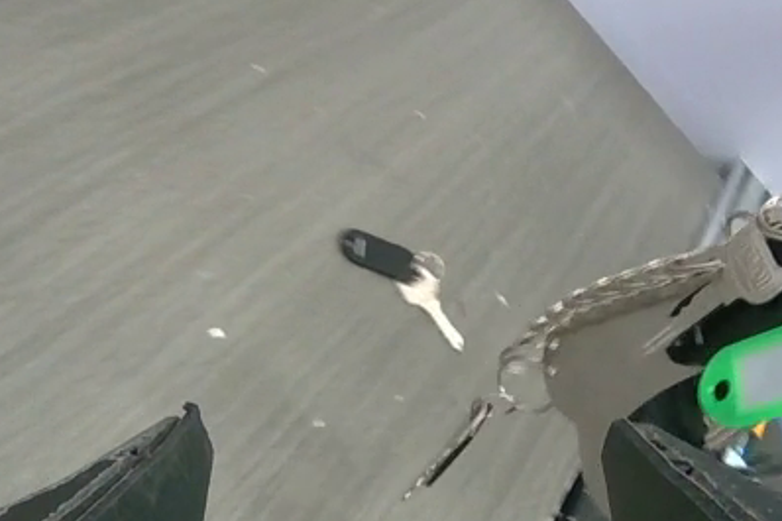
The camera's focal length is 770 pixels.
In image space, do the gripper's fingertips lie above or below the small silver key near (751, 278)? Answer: below
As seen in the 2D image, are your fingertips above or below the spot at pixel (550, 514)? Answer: above
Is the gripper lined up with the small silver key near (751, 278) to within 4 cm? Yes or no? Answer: no
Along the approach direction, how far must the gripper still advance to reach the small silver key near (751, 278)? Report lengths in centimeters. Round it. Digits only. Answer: 6
